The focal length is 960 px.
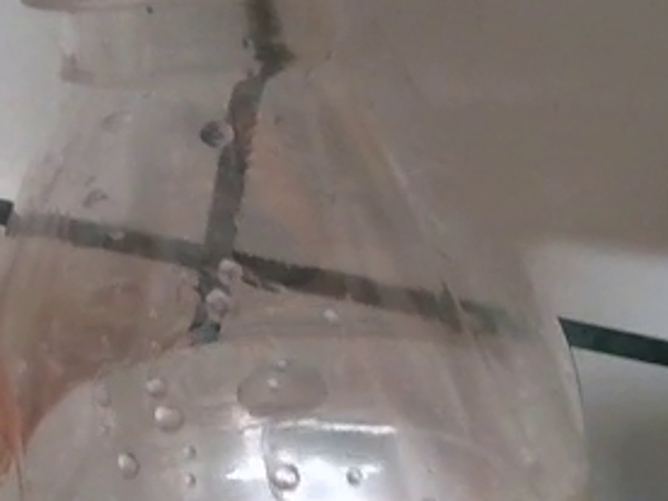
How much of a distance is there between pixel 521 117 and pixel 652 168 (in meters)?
0.017

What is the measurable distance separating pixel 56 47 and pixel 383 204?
4.8 cm

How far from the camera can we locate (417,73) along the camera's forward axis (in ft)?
0.388

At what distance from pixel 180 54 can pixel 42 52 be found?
2.7cm

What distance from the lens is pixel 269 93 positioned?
0.104 m

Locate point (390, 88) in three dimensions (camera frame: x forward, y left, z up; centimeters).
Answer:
(11.9, -0.7, 2.0)

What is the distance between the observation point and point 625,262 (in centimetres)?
12.6

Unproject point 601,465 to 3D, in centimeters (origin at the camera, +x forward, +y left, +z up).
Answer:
(13.8, -3.7, -3.0)

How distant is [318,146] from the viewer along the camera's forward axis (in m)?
0.104

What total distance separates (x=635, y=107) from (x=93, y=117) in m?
0.065

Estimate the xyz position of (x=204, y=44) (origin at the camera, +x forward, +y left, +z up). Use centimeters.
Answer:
(10.3, 1.4, 2.2)

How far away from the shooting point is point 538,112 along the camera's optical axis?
0.119 m

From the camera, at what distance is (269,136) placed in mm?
103

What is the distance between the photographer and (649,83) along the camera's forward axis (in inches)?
4.61

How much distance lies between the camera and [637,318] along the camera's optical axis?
12.9 centimetres

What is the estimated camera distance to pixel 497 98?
4.68 inches
